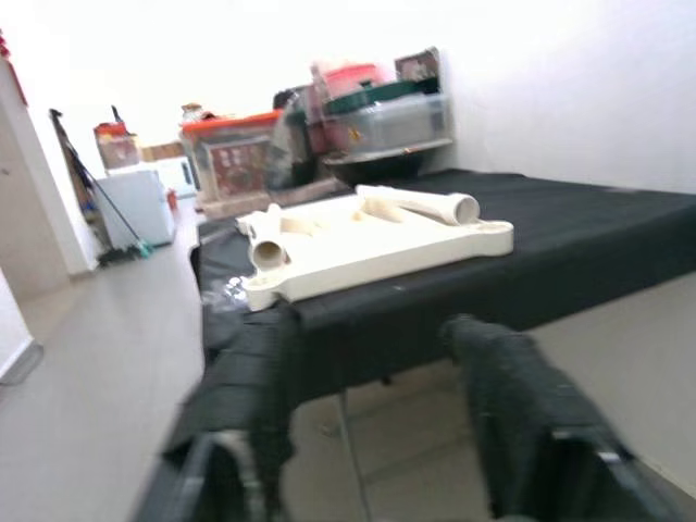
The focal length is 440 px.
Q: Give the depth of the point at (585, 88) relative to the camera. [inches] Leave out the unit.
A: 36.3
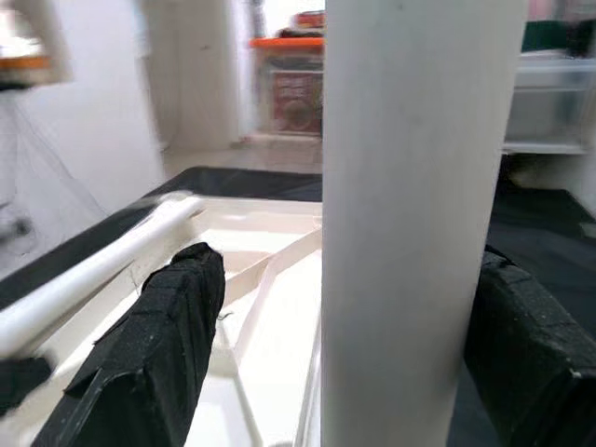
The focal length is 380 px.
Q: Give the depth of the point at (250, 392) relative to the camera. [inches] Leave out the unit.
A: 11.5
